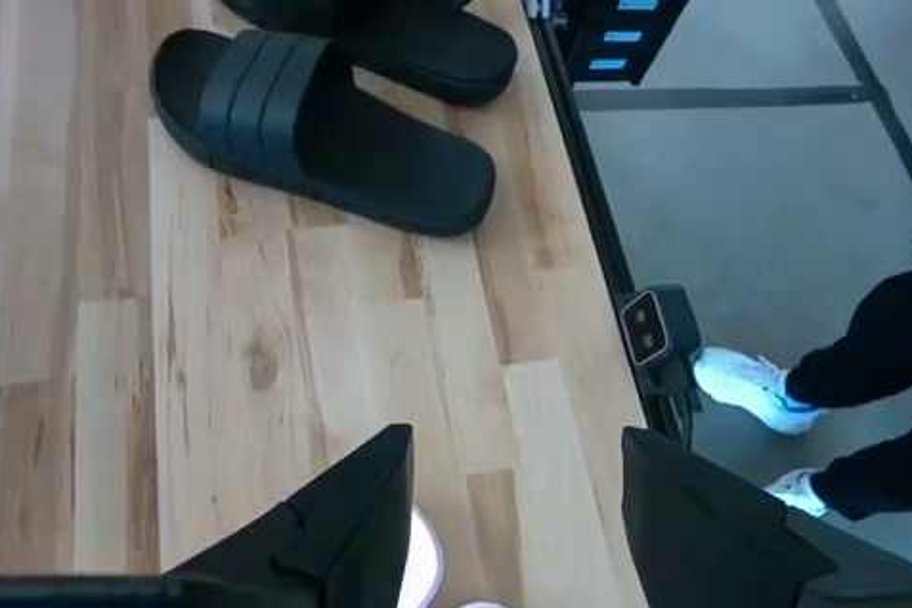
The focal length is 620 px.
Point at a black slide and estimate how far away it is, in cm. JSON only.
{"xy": [264, 111], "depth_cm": 40.0}
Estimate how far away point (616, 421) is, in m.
0.43
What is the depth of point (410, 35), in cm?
48.5
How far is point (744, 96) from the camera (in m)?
1.76
